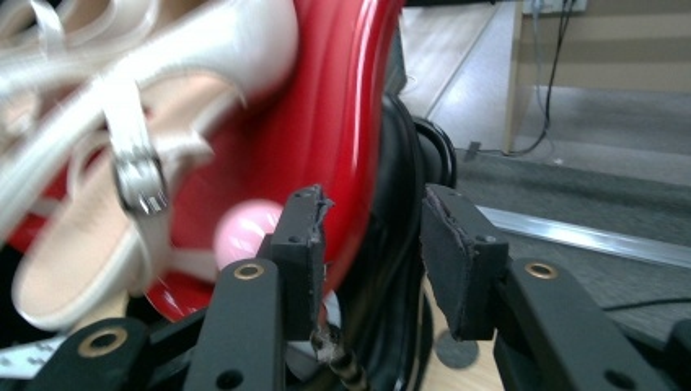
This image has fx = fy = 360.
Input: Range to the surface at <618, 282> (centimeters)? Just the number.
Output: 106.9
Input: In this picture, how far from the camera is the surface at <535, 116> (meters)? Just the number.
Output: 1.708
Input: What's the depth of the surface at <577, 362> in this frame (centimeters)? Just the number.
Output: 4.9
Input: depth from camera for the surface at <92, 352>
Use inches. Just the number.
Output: 2.1
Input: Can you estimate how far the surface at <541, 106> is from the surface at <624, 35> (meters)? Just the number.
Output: 0.609
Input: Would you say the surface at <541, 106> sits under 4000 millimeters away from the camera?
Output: Yep
